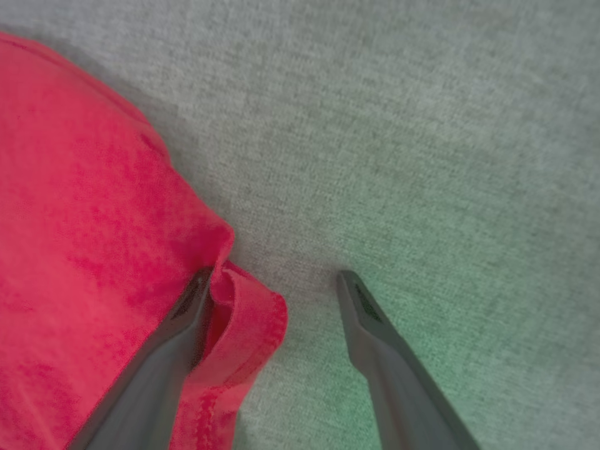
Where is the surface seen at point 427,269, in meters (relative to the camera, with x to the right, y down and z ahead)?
(0.037, 0.013, 0.094)

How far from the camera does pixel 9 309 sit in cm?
9.8

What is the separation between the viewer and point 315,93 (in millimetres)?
89

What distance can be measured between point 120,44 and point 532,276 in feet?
0.456

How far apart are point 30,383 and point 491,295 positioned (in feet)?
0.539

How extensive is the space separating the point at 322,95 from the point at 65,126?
0.246 ft

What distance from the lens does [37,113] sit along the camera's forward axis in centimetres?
8.5

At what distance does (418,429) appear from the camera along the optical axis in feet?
0.197

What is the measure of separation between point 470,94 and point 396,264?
50mm

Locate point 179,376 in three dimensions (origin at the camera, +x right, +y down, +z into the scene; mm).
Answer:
(-29, 37, 70)

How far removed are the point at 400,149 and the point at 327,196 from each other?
24 millimetres

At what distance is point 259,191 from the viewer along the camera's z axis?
92 mm

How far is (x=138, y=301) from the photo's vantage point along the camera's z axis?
0.095m

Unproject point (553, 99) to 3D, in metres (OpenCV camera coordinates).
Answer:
(0.068, -0.034, 0.089)

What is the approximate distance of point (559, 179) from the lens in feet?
0.300

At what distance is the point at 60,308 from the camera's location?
0.317 feet

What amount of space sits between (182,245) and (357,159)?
0.058 metres

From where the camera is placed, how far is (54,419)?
102 mm
